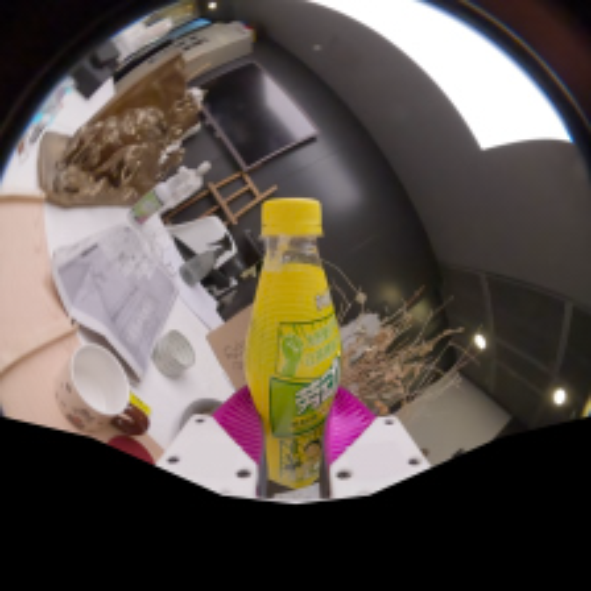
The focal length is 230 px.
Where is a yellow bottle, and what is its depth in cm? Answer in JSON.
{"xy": [291, 354], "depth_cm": 10.0}
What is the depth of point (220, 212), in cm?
218.4
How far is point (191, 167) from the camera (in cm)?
202.3
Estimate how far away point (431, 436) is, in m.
2.546
